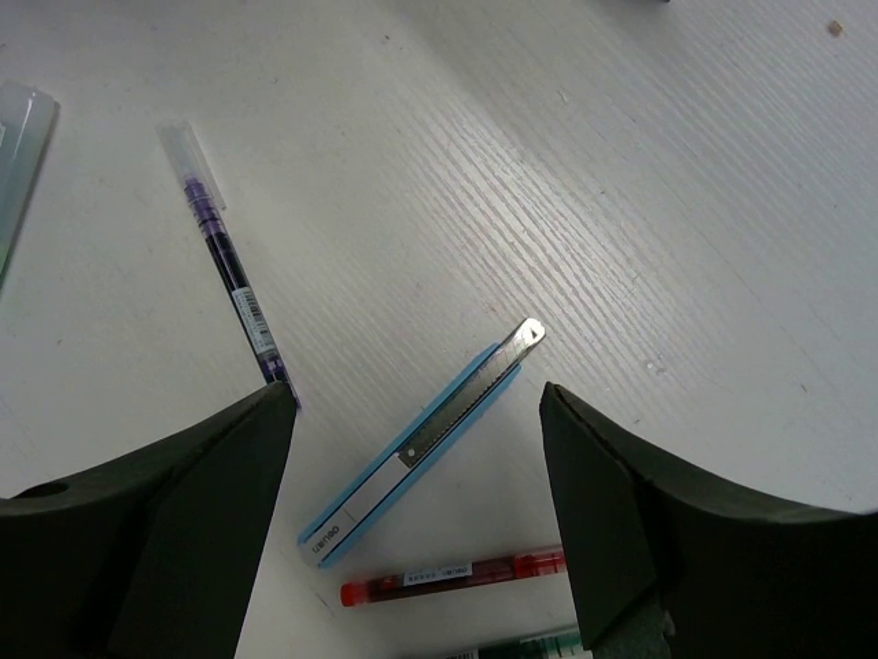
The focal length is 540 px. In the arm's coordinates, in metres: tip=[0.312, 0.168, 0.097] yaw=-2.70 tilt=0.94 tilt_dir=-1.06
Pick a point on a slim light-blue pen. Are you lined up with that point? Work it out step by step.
Slim light-blue pen: at (409, 464)
Going straight down, the gripper lands at: (442, 385)
Error right in the image ≈ -0.014 m
Error up in the image ≈ -0.033 m
Image right, in the arm's axes = (cos(yaw), sin(yaw)) = (cos(-2.70), sin(-2.70)) = (-0.904, -0.427)
Image up, in the arm's axes = (-sin(yaw), cos(yaw)) = (0.427, -0.904)
Move = error right × image right + error up × image up = -0.014 × (-0.904, -0.427) + (-0.033) × (0.427, -0.904) = (-0.001, 0.036) m
New position = tip + move = (0.312, 0.168) + (-0.001, 0.036) = (0.311, 0.204) m
Distance to move = √((-0.001)² + 0.036²) = 0.036 m
Lined up (within 0.02 m)? 0.036 ≥ 0.02, so no
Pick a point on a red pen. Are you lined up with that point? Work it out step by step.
Red pen: at (453, 580)
Going straight down, the gripper lands at: (442, 385)
Error right in the image ≈ 0.006 m
Error up in the image ≈ -0.081 m
Image right, in the arm's axes = (cos(yaw), sin(yaw)) = (cos(-2.70), sin(-2.70)) = (-0.904, -0.427)
Image up, in the arm's axes = (-sin(yaw), cos(yaw)) = (0.427, -0.904)
Move = error right × image right + error up × image up = 0.006 × (-0.904, -0.427) + (-0.081) × (0.427, -0.904) = (-0.040, 0.071) m
New position = tip + move = (0.312, 0.168) + (-0.040, 0.071) = (0.272, 0.239) m
Distance to move = √((-0.040)² + 0.071²) = 0.081 m
Lined up (within 0.02 m)? 0.081 ≥ 0.02, so no
